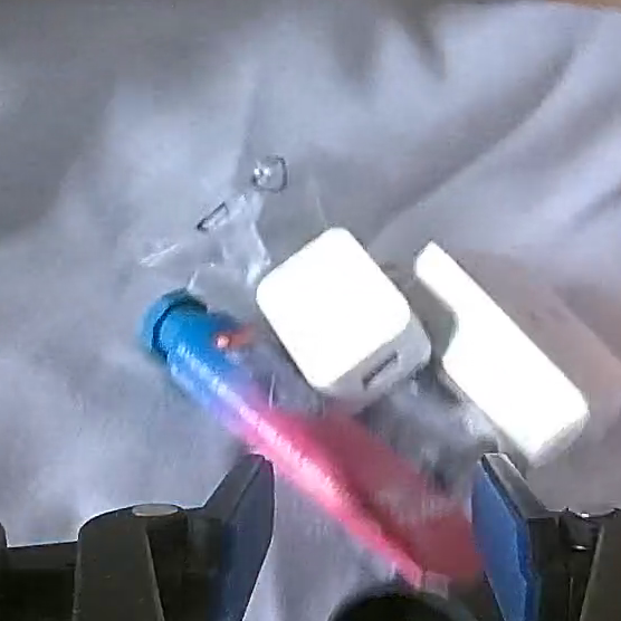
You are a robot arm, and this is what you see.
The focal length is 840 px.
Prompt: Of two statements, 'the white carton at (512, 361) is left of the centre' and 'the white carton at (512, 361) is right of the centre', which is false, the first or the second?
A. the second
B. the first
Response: B

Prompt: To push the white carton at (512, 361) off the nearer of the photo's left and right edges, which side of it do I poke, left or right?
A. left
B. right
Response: A

